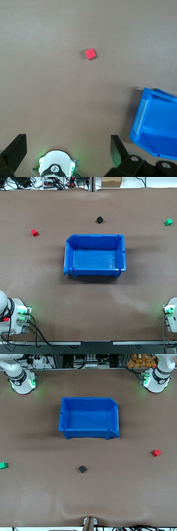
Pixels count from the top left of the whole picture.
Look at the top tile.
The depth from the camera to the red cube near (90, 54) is 58.0 cm.
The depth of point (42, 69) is 60.6 cm.
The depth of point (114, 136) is 14.9 cm.
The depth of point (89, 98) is 64.0 cm.
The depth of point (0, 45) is 57.9 cm.
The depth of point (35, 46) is 58.4 cm.
